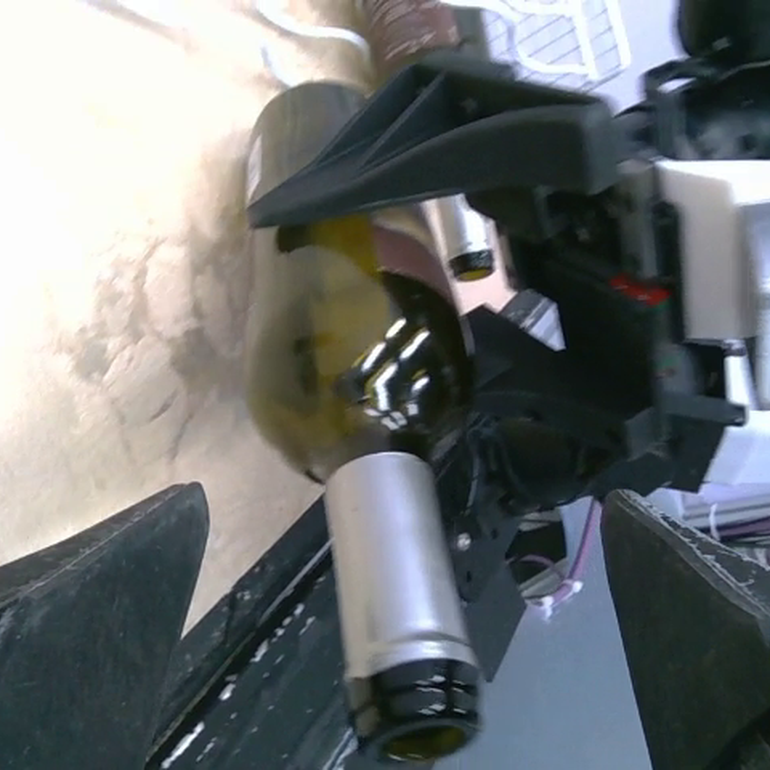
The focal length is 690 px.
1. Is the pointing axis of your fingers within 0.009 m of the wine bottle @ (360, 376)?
No
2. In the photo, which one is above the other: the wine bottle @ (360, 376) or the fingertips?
The wine bottle @ (360, 376)
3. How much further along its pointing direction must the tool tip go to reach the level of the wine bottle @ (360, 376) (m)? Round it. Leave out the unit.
0.05
